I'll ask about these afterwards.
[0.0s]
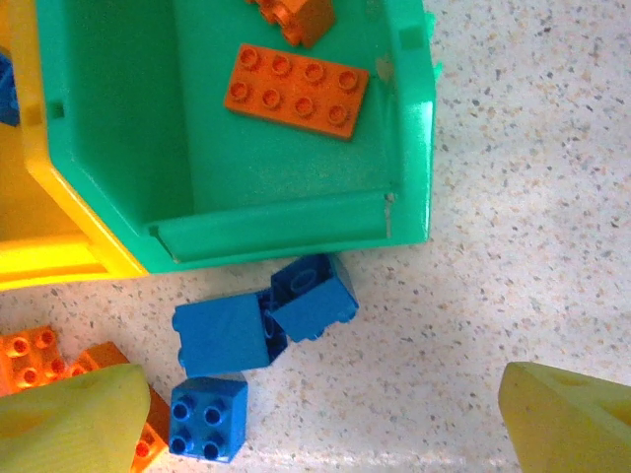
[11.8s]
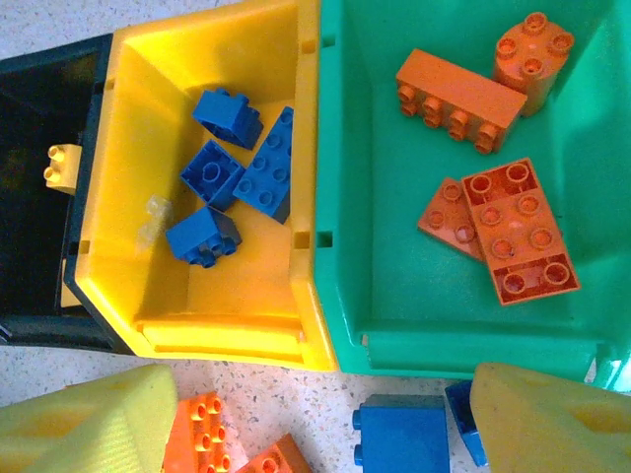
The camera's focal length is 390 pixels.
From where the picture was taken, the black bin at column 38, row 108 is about 27.8 centimeters away.
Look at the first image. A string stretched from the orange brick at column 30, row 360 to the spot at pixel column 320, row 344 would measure 15.0 centimeters.
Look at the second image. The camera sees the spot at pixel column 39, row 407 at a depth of 7.0 centimeters.
